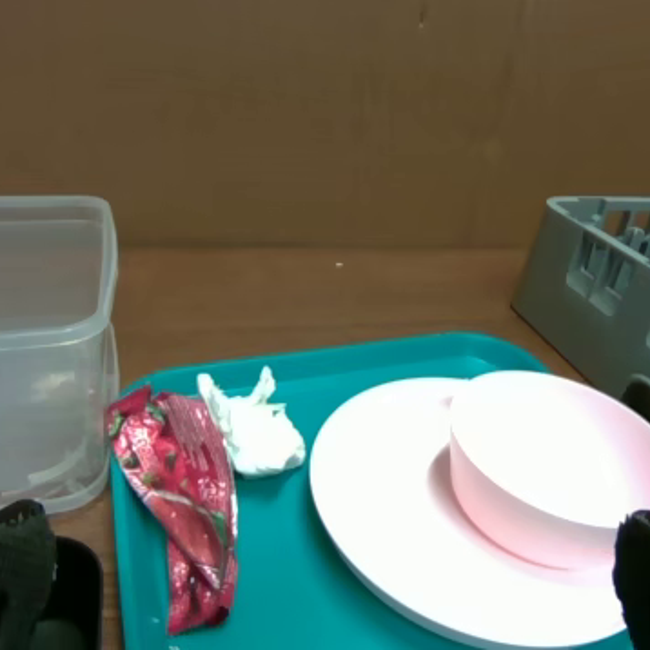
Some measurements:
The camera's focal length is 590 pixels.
If the white tissue were moved across to the opposite side of the gripper, which way would it go in the image, right or left?

Right.

Suppose the right side of the image were blacked out. Would the pink bowl seen at x=563, y=462 be hidden?

Yes.

If only the left half of the picture were kept, would the pink bowl seen at x=563, y=462 be cropped out?

Yes.

